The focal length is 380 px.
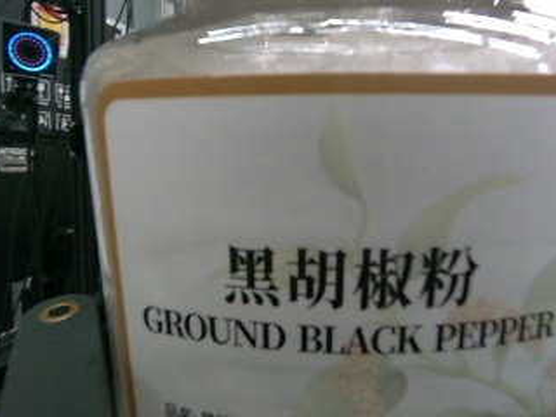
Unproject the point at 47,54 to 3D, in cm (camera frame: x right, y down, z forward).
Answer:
(-59.2, -39.6, 98.3)

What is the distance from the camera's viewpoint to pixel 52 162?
3.909ft

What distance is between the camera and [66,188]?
1.289m

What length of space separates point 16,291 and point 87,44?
3.916ft

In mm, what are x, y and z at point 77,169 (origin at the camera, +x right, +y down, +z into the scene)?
(-659, -129, 1256)

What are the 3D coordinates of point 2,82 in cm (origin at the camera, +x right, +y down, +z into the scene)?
(-71.0, -32.5, 98.8)

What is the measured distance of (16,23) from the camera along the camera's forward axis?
91.6 centimetres

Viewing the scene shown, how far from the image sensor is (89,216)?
129.2 centimetres

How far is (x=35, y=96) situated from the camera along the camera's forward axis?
1025 millimetres

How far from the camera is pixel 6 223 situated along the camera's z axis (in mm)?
1734

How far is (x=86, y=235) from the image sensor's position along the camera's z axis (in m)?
1.308

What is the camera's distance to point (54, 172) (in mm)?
1221

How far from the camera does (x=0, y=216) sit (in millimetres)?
1712
